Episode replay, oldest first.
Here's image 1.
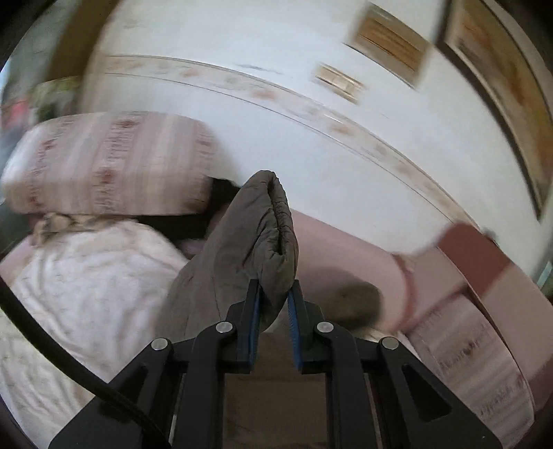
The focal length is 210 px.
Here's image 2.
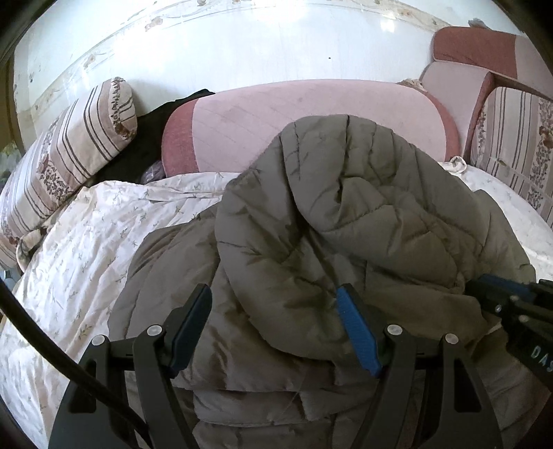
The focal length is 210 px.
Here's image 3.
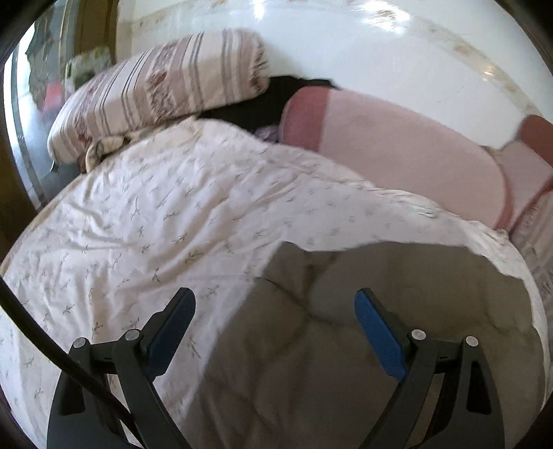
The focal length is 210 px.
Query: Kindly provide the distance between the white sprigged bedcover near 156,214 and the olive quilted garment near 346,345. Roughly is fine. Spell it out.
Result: Thirty-three centimetres
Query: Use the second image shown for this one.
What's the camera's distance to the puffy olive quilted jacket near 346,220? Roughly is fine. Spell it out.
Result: Thirteen centimetres
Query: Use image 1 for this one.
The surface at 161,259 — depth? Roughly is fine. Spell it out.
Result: Fifty-one centimetres
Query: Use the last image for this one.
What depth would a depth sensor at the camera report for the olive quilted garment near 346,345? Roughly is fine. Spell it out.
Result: Thirteen centimetres
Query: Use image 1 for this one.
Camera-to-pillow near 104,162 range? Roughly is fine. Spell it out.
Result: Thirty-nine centimetres
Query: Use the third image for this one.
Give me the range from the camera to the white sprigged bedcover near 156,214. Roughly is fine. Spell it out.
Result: Thirty-one centimetres
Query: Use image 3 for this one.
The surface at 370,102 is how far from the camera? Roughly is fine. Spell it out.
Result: Forty-five centimetres
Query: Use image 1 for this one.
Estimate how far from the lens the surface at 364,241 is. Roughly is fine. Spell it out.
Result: Eighty-four centimetres
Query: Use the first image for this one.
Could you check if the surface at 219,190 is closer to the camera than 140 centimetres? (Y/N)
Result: Y
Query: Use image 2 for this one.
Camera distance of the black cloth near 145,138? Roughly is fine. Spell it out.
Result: Forty-four centimetres
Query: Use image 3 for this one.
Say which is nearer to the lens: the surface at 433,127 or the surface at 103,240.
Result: The surface at 103,240
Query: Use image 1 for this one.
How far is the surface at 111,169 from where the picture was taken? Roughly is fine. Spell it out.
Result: Forty centimetres
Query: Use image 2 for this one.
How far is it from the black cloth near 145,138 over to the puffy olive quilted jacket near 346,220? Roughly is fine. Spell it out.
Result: Fifty-five centimetres
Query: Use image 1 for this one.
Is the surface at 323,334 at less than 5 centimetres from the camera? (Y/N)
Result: N
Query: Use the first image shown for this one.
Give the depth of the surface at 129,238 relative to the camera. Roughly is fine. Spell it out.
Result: Forty-nine centimetres
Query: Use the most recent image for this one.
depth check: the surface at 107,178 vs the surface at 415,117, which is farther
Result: The surface at 415,117
